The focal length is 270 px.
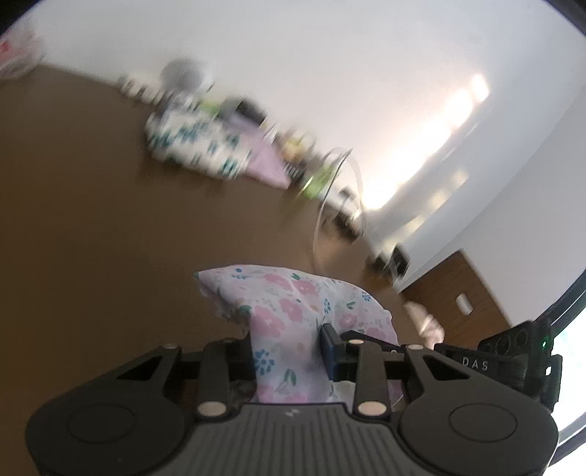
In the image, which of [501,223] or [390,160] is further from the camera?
[501,223]

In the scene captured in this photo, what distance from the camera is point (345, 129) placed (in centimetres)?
69.4

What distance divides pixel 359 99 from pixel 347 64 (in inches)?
4.30

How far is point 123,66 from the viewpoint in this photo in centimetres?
39.8

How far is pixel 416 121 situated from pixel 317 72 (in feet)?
1.203

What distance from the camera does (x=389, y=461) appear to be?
0.041 metres

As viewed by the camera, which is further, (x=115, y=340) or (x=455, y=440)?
(x=115, y=340)

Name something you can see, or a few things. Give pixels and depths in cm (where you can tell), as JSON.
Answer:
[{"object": "dark brown wooden table", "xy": [92, 227], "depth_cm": 22.1}, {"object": "pale floral-print cotton garment", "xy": [293, 311]}]

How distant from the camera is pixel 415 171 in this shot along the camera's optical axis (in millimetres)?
865

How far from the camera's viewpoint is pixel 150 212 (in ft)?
0.954

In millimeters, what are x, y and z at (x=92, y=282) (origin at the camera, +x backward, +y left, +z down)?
(-189, 173, 16)

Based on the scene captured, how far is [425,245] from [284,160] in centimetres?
88.9

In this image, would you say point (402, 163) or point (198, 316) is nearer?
point (198, 316)

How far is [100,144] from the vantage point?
0.304m

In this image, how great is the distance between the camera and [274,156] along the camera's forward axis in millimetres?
572

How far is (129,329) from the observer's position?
0.622 feet

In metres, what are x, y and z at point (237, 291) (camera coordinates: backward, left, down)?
(-0.123, 0.025, 0.013)

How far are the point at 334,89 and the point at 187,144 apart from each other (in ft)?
1.491
